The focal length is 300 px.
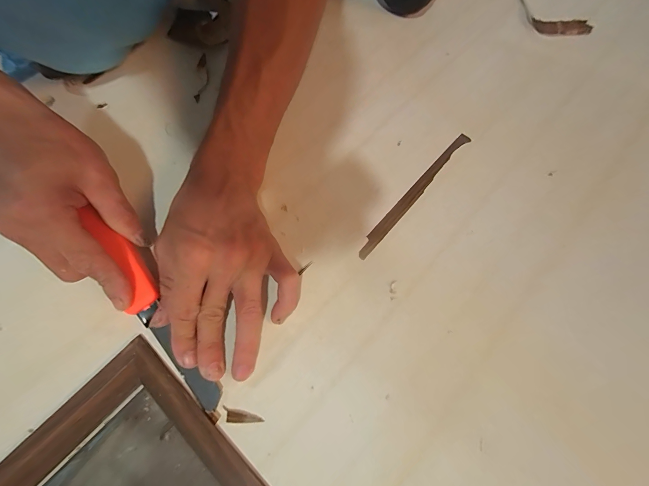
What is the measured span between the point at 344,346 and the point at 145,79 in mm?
357

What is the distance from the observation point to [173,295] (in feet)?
0.692

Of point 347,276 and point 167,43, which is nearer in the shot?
point 347,276

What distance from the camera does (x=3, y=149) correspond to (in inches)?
7.97

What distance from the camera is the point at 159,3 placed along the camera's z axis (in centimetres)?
32.8

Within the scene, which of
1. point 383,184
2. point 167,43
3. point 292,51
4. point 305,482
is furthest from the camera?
point 167,43

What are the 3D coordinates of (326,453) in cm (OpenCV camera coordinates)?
(0.1, 13.8, 20.0)

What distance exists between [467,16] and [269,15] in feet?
0.970

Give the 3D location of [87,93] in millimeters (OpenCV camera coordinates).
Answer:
(-259, -163, 332)

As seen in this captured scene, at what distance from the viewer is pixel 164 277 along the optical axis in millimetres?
222

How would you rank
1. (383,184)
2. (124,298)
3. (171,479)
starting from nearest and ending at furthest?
(124,298) → (383,184) → (171,479)

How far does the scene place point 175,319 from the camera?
8.32 inches

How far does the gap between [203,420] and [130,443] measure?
39.24 inches

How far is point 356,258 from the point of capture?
256 millimetres

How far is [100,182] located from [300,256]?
15.8 cm

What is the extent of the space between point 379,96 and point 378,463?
33.4 centimetres

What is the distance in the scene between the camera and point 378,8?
391mm

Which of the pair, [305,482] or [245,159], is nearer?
[305,482]

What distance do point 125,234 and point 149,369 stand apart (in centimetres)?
10.4

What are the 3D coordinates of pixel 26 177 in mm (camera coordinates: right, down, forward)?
(-190, -41, 194)

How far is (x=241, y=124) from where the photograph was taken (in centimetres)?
23.4

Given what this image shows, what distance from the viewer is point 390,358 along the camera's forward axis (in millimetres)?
225

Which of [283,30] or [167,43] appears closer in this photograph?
[283,30]
